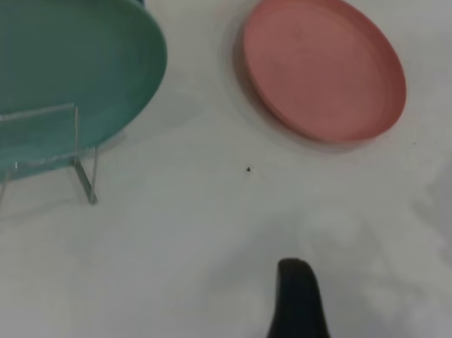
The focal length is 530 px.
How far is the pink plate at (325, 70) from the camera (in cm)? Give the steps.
Actual size ~ 19.7 cm
Edges: (259, 4), (386, 130)
Apparent size = sqrt((386 - 259)**2 + (130 - 4)**2) = 179 px
Distance = focal length * actual size / apparent size = 530 * 19.7 / 179 = 58.3 cm
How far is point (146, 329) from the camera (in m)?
0.43
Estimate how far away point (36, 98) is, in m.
0.38
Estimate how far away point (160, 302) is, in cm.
43.8
